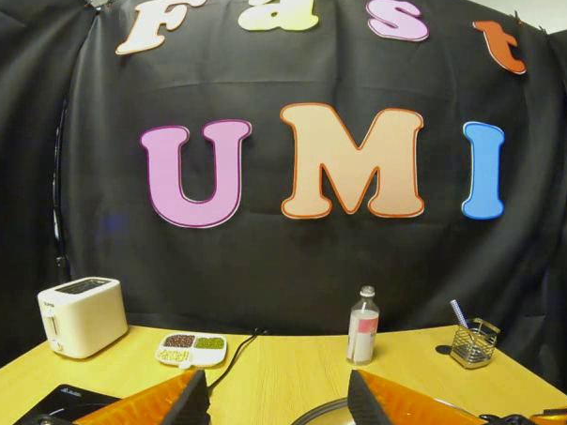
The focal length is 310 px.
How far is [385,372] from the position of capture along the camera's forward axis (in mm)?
506

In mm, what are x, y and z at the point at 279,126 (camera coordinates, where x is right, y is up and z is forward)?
(-10, 234, 687)

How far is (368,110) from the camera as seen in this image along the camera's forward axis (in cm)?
66.7

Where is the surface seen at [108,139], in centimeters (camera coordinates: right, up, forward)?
(-50.3, 25.5, 74.6)

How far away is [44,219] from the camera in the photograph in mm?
674

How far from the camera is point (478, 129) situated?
2.096ft

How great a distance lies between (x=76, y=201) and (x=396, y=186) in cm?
87.3

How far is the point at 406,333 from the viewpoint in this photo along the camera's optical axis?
689 mm

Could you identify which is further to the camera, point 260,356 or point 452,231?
point 452,231

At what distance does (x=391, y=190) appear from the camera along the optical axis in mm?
665

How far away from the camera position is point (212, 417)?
36.6cm

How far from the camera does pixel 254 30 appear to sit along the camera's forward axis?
2.243ft

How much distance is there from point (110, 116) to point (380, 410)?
37.30 inches

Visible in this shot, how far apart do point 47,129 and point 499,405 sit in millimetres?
1336

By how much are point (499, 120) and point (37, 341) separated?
1.461m

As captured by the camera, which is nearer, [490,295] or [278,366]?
[278,366]

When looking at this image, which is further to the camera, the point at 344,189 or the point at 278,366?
the point at 344,189

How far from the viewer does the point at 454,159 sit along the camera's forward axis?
2.142 feet

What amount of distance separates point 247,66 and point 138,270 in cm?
69.4

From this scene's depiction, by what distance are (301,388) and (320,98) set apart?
71.0 centimetres

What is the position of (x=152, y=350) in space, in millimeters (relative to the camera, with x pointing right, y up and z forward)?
(-307, -357, 581)
